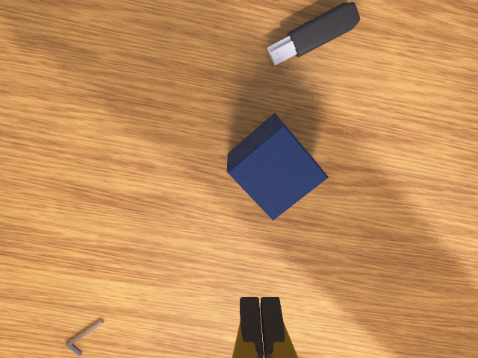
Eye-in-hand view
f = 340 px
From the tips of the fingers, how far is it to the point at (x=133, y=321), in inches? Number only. 7.4
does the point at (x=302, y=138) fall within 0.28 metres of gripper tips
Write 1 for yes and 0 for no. 1
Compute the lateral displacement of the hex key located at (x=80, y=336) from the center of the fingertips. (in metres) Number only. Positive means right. -0.144
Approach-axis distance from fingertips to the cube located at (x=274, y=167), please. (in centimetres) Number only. 7.4
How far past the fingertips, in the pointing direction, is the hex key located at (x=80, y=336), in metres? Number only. 0.101
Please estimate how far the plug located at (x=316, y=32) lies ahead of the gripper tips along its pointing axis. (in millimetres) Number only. 110
